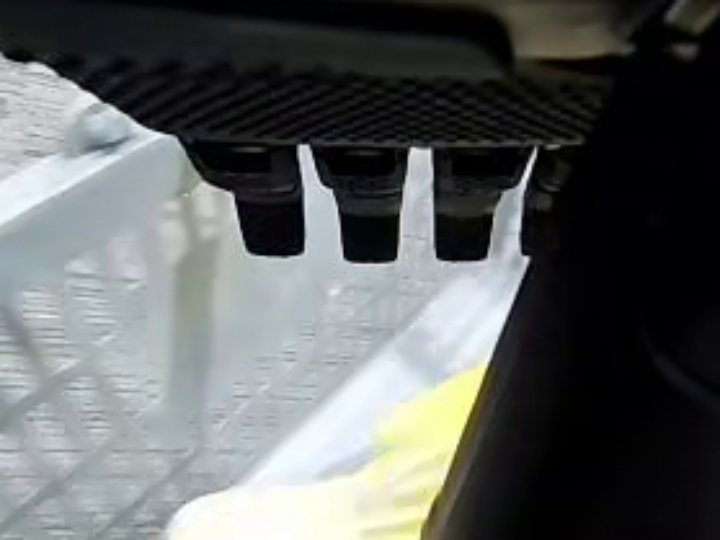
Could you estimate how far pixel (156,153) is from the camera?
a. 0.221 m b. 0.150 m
a. 0.221 m
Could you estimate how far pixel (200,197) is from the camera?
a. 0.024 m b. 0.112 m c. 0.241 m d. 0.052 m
c. 0.241 m
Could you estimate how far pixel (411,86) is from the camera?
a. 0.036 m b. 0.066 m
b. 0.066 m
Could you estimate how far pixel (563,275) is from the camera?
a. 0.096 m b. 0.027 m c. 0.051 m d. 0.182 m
c. 0.051 m
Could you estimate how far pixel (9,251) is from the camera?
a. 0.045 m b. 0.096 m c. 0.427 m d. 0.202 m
d. 0.202 m
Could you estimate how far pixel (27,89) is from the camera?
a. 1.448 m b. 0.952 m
b. 0.952 m
